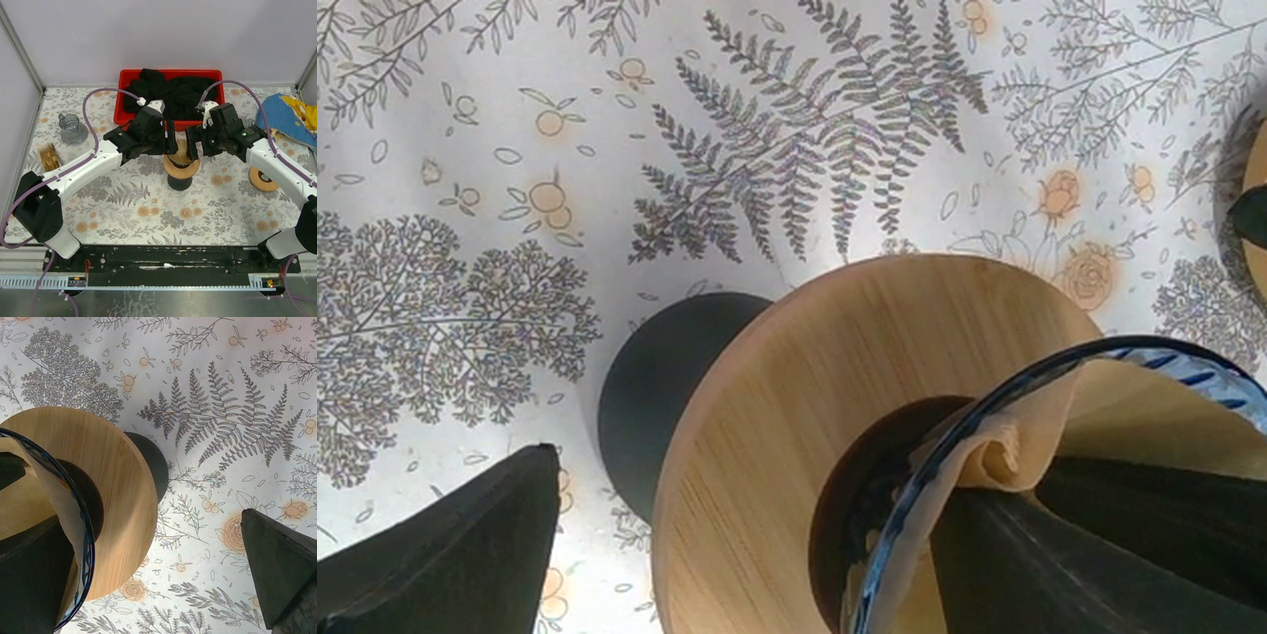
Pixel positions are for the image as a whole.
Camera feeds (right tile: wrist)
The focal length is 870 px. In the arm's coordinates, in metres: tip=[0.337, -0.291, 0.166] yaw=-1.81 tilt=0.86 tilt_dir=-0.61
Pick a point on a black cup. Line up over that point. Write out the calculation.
Black cup: pixel (664, 386)
Going straight down, the gripper lands at: (715, 448)
Offset right in the image ≈ 0.025 m, ignoring height (the point only appears left of the landing spot because of the viewpoint)
Offset up in the image ≈ -0.003 m
Image right, in the arm's axes = (cos(yaw), sin(yaw)) = (cos(-1.81), sin(-1.81)) = (-0.237, -0.972)
Image up, in the arm's axes = (-sin(yaw), cos(yaw)) = (0.972, -0.237)
Move = offset right × image right + offset up × image up = 0.025 × (-0.237, -0.972) + (-0.003) × (0.972, -0.237) = (-0.009, -0.024) m
Target = tip + move = (0.337, -0.291) + (-0.009, -0.024) = (0.328, -0.315) m
Length of the move = √((-0.009)² + (-0.024)²) = 0.026 m
Lined up before the move (within 0.02 m)? 0.026 ≥ 0.02, so no
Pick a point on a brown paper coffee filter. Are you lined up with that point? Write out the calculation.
Brown paper coffee filter: pixel (995, 456)
Going straight down, the gripper lands at: (715, 448)
Offset right in the image ≈ 0.022 m
Offset up in the image ≈ 0.007 m
Image right, in the arm's axes = (cos(yaw), sin(yaw)) = (cos(-1.81), sin(-1.81)) = (-0.237, -0.972)
Image up, in the arm's axes = (-sin(yaw), cos(yaw)) = (0.972, -0.237)
Move = offset right × image right + offset up × image up = 0.022 × (-0.237, -0.972) + 0.007 × (0.972, -0.237) = (0.002, -0.023) m
Target = tip + move = (0.337, -0.291) + (0.002, -0.023) = (0.339, -0.314) m
Length of the move = √(0.002² + (-0.023)²) = 0.023 m
Lined up (within 0.02 m)? 0.023 ≥ 0.02, so no
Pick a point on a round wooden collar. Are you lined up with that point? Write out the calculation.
Round wooden collar: pixel (785, 487)
Going straight down, the gripper lands at: (715, 448)
Offset right in the image ≈ 0.015 m
Offset up in the image ≈ -0.009 m
Image right, in the arm's axes = (cos(yaw), sin(yaw)) = (cos(-1.81), sin(-1.81)) = (-0.237, -0.972)
Image up, in the arm's axes = (-sin(yaw), cos(yaw)) = (0.972, -0.237)
Move = offset right × image right + offset up × image up = 0.015 × (-0.237, -0.972) + (-0.009) × (0.972, -0.237) = (-0.012, -0.012) m
Target = tip + move = (0.337, -0.291) + (-0.012, -0.012) = (0.325, -0.303) m
Length of the move = √((-0.012)² + (-0.012)²) = 0.017 m
Lined up (within 0.02 m)? 0.017 < 0.02, so yes
